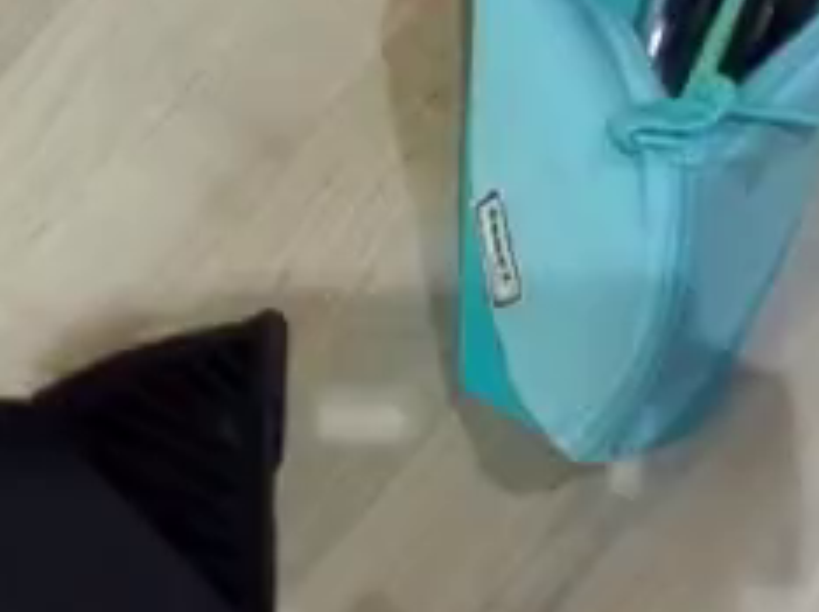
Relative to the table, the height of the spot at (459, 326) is 0.0 cm.
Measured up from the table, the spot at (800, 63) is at 8.3 cm.
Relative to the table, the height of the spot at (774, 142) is 7.6 cm.
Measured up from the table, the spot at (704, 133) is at 8.9 cm.
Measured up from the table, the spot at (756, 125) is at 8.3 cm.
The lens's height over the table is 41.0 cm.
